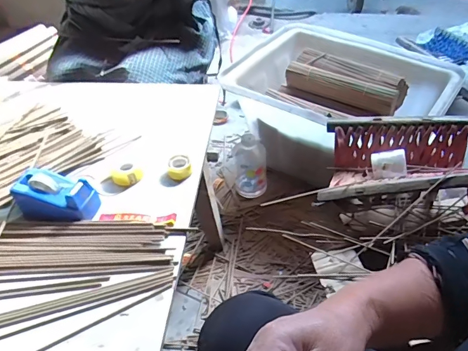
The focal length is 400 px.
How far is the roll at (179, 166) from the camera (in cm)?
63.5
